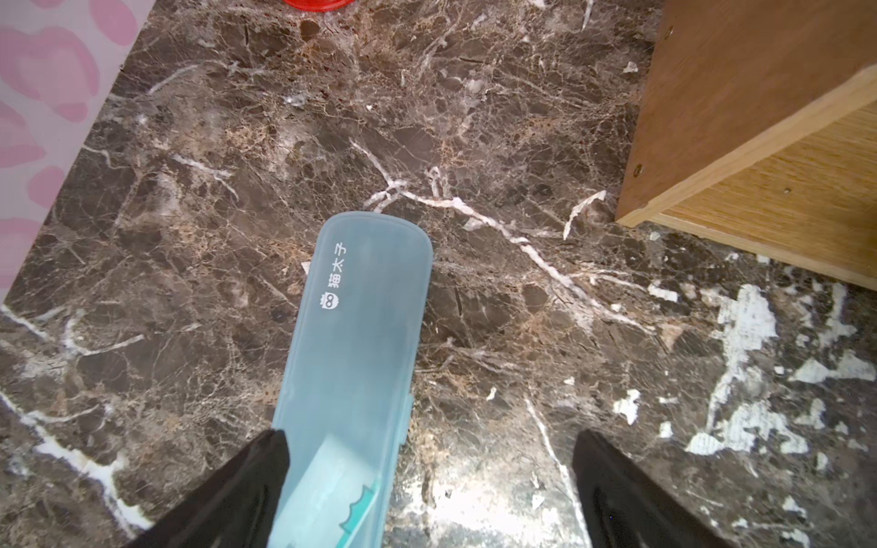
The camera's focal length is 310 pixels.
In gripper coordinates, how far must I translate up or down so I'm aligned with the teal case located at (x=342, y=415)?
down: 6.0 centimetres
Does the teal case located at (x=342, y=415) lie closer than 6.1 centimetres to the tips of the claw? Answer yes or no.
no
